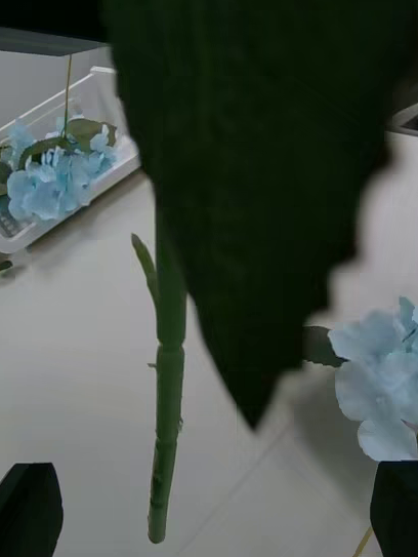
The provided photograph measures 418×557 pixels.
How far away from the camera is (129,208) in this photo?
63.0 centimetres

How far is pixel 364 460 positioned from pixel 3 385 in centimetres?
38.5

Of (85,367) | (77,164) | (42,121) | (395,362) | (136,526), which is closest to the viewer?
(395,362)

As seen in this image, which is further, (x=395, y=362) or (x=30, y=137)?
(x=30, y=137)

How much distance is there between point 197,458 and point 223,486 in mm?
32

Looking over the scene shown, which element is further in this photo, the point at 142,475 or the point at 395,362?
the point at 142,475

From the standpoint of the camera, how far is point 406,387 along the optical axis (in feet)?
0.733

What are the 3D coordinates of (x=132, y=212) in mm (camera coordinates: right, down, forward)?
(-117, -101, 618)

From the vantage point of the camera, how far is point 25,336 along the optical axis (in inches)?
19.78

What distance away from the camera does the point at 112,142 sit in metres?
0.752

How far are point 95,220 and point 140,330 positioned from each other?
0.267 meters

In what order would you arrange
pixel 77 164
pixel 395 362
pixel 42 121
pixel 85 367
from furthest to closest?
pixel 42 121 → pixel 77 164 → pixel 85 367 → pixel 395 362

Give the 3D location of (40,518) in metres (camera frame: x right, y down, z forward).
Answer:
(-0.037, 0.053, 0.089)

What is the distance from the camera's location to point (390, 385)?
0.227 m

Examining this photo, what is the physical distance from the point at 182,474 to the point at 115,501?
60 mm

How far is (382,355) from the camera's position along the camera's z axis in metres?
0.237

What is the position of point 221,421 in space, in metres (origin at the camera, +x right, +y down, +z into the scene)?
(0.011, 0.121, 0.344)

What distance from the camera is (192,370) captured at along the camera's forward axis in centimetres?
38.8

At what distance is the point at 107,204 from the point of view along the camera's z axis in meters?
0.661

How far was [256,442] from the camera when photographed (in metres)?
0.323

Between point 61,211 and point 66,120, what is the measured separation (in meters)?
0.266

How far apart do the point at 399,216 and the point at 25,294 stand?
49.0 cm

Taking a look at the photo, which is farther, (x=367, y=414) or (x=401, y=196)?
(x=401, y=196)
